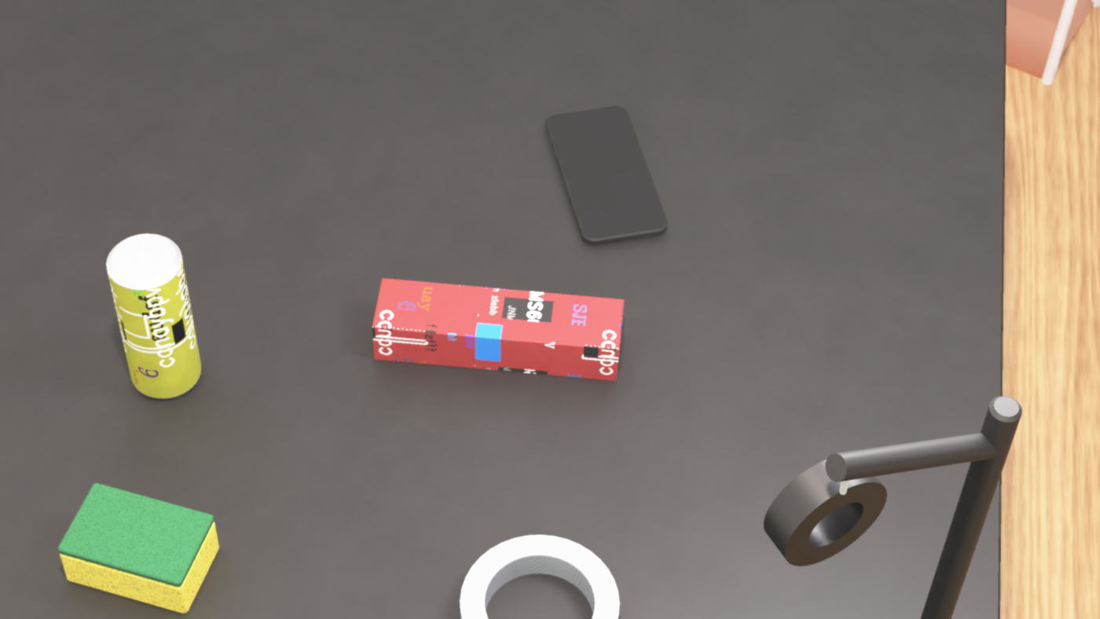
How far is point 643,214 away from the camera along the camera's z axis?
5.282 ft

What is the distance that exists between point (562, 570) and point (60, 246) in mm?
506

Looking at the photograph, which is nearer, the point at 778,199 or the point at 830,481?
the point at 830,481

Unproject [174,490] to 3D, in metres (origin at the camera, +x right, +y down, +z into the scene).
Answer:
(-0.273, 0.132, 1.433)

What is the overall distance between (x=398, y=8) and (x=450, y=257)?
1.000 ft

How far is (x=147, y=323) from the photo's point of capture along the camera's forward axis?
1413 millimetres

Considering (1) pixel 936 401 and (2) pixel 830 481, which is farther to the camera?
(1) pixel 936 401

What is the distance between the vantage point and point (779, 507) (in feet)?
3.131

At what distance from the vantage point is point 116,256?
139.9 cm

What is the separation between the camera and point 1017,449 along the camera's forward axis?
226.8 cm

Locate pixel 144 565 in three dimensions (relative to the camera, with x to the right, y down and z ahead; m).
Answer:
(-0.277, 0.175, 1.343)

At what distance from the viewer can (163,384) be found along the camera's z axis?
4.816 ft

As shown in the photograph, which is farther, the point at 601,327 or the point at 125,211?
the point at 125,211

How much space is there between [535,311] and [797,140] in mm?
322

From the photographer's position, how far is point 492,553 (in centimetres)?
137.6

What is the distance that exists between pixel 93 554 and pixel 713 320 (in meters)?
0.511

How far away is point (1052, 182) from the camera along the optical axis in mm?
2546
